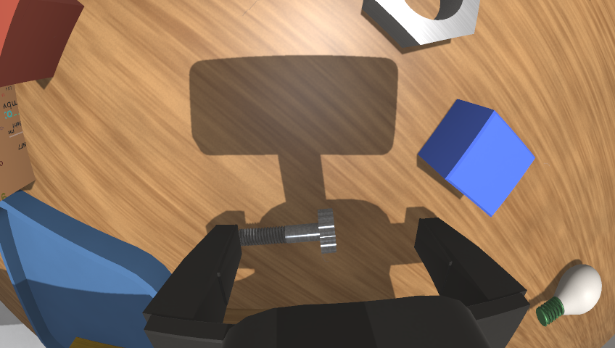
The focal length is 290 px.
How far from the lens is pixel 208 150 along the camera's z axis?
11.9cm

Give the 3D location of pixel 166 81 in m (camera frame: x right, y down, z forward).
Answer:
(-0.060, -0.039, 0.108)

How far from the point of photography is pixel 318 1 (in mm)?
97

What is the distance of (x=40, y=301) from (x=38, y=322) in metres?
0.036

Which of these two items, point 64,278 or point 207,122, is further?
point 64,278

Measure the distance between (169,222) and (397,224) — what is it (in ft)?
0.368

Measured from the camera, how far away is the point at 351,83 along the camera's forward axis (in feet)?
0.357

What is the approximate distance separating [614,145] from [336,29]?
198mm

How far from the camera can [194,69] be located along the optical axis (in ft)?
0.350

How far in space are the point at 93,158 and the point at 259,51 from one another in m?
0.101

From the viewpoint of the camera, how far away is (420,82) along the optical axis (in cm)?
10.8

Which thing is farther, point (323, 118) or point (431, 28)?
point (323, 118)

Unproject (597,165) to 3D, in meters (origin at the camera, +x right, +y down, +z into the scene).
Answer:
(0.186, -0.005, 0.119)

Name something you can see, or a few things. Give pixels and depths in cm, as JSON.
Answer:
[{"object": "block", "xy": [477, 154], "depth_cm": 8.8}, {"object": "bolt", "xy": [295, 233], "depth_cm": 11.9}, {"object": "bulb", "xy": [572, 294], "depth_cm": 12.7}, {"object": "tray", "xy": [74, 280], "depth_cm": 15.1}]

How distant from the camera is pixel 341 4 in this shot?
0.320 feet

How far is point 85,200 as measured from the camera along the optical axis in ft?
0.426

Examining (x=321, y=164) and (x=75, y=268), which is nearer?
(x=321, y=164)

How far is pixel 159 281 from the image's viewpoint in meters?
0.133
